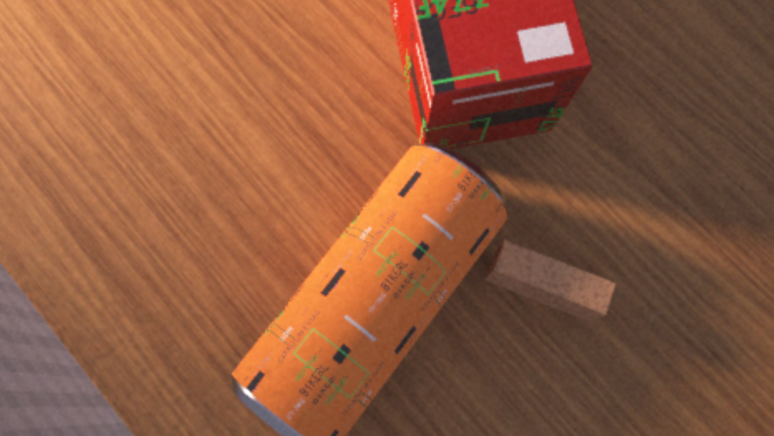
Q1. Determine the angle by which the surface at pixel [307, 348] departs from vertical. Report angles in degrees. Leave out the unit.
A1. 79

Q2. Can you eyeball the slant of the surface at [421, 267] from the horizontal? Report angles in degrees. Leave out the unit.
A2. 25

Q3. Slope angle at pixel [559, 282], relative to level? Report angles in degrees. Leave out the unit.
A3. 1

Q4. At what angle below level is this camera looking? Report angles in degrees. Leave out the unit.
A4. 75

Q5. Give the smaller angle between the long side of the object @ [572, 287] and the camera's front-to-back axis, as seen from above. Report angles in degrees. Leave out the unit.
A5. 71

